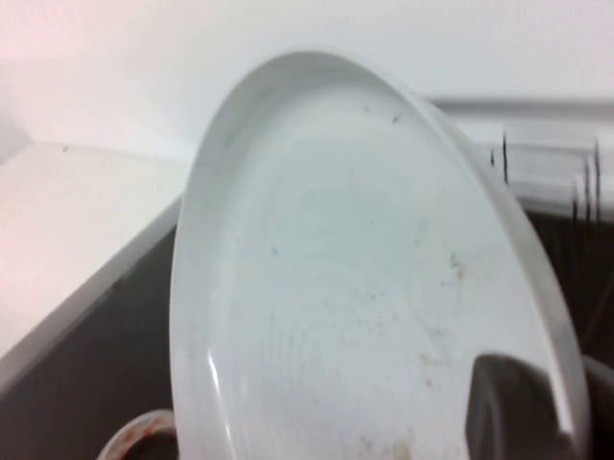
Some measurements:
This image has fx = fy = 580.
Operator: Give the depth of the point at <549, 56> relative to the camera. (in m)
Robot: 0.483 metres
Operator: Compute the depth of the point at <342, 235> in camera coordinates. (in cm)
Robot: 19.5 centimetres
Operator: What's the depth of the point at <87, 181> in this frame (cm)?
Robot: 96.3 centimetres
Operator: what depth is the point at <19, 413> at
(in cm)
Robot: 61.5 centimetres
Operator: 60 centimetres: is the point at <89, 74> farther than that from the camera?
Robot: yes
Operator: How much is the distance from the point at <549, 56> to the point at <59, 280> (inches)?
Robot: 25.1 inches
